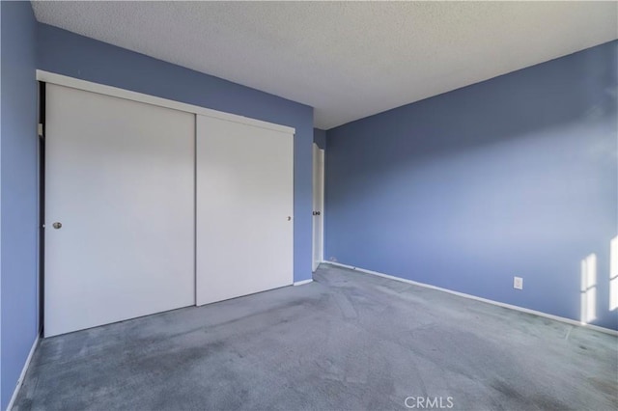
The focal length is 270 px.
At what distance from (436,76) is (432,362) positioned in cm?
282

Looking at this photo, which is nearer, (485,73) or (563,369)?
(563,369)

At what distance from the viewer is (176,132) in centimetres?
277

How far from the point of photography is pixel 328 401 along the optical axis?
4.92 ft

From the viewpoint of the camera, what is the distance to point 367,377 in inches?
67.2

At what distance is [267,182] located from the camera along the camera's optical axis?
11.3 feet

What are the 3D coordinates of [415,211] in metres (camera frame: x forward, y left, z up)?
(3.74, -1.49, -0.09)

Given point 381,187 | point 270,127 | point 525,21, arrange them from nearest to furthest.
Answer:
point 525,21
point 270,127
point 381,187

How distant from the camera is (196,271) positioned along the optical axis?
2.88 m

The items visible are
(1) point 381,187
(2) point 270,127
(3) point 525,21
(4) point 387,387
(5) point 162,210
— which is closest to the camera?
(4) point 387,387

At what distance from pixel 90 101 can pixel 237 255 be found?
2006mm

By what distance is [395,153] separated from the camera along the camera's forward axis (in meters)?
4.00

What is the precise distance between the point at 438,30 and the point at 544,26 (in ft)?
2.66

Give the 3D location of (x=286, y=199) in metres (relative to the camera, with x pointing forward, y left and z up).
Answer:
(3.64, 0.31, 0.09)

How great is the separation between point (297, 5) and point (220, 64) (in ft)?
3.81

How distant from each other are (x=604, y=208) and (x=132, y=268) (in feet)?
14.1

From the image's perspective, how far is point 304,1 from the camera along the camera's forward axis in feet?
6.17

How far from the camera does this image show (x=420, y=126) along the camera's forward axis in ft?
12.1

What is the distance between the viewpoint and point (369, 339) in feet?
7.24

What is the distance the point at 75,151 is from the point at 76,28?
1004 millimetres

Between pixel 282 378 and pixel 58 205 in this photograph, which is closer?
pixel 282 378

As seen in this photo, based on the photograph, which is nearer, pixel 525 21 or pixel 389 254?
pixel 525 21

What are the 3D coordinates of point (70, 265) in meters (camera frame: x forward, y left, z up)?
(2.23, 1.98, -0.50)
